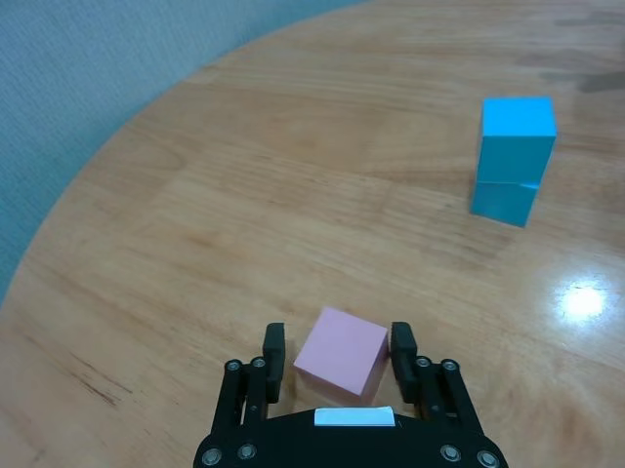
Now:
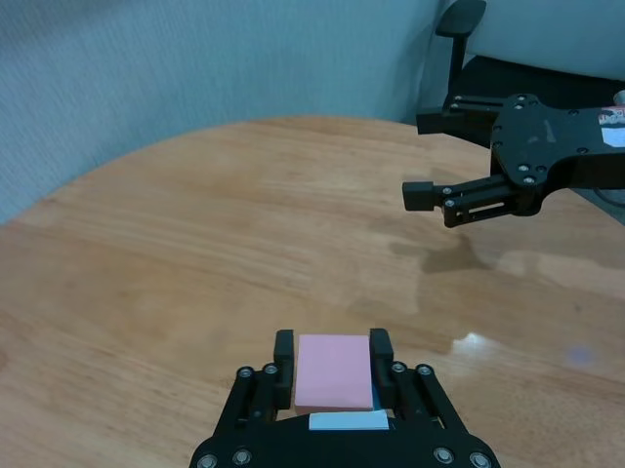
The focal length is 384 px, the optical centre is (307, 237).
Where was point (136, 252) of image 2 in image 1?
[285, 92]
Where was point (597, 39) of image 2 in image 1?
out of view
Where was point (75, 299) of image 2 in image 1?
[237, 125]
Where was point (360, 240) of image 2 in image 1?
[507, 68]
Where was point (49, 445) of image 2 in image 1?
[226, 211]
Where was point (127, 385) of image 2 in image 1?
[286, 175]
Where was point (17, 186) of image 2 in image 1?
[186, 50]
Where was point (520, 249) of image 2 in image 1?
out of view
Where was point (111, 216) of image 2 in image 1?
[262, 72]
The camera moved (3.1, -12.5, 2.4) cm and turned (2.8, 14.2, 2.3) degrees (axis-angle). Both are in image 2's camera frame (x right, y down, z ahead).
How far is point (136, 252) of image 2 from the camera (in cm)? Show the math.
Same point in image 1: (285, 92)
Lens distortion: small
Corrected for the turn = (285, 92) rotated by (-2.8, -14.2, -2.3) degrees = (182, 110)
Shift in y = 110 − 252 = -142 px
Pixels from centre = 110 − 237 = -127 px
Depth = (focal length × move down − pixels from centre × move ahead) ÷ shift = (384 × (-12.5) − (-127) × 2.4) ÷ (-142) = (-4800 − (-304.8)) ÷ (-142) = -4495.2 ÷ (-142) = 31.7 cm
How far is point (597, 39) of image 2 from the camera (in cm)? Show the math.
Same point in image 1: out of view, so can't triangulate
Depth by eye ≈ 98.0 cm
